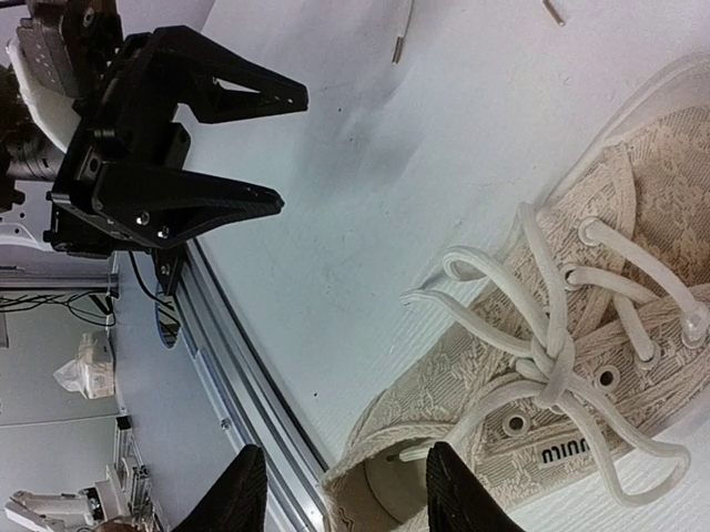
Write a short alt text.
A robot gripper hovers over a white table beside a pale patterned shoe with its laces tied in a bow.
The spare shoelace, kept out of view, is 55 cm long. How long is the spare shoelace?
55 cm
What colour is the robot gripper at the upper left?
Black
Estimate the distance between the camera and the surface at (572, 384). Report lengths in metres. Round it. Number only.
0.09
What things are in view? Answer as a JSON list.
["shoe", "shoelaces", "robot gripper", "table", "cables"]
